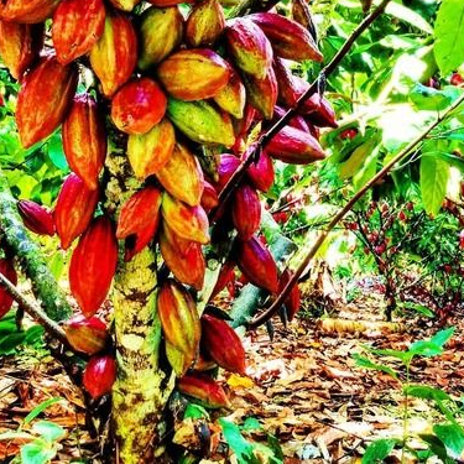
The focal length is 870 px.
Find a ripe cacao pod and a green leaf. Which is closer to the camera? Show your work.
Ripe cacao pod: at (93, 265), depth ≈ 162.6 cm
Green leaf: at (460, 19), depth ≈ 180.7 cm
Depths: 162.6 < 180.7
Closer: ripe cacao pod
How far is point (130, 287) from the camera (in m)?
1.68
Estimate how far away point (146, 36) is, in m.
1.54
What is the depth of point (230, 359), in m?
1.76
